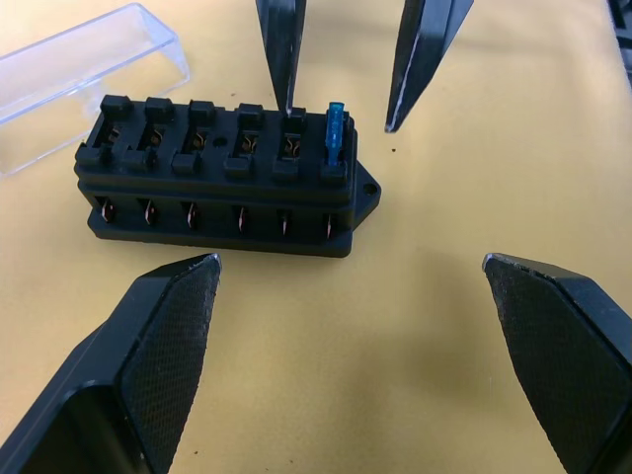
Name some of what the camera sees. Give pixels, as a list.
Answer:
- clear cover (80,74)

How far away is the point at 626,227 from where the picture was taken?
142 millimetres

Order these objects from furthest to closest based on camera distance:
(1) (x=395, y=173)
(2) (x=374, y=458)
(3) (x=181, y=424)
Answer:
1. (1) (x=395, y=173)
2. (2) (x=374, y=458)
3. (3) (x=181, y=424)

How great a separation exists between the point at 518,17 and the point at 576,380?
220 mm

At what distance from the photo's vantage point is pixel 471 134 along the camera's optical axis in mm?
165

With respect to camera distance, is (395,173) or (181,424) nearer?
(181,424)

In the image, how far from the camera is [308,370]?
11.3cm

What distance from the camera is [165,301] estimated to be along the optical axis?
0.069m

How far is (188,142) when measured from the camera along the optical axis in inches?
5.01

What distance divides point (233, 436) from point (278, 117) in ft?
0.314

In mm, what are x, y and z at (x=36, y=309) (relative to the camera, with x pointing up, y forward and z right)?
(-25, 124, -90)

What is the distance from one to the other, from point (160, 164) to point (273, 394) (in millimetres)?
77

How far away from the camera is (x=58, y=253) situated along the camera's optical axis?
0.447 ft

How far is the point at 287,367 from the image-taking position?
0.114 meters

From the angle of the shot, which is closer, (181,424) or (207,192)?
(181,424)

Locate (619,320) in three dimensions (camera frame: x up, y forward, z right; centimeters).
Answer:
(-1.4, 6.3, 5.1)

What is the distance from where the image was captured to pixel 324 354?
116 millimetres

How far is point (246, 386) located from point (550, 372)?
7.6 centimetres
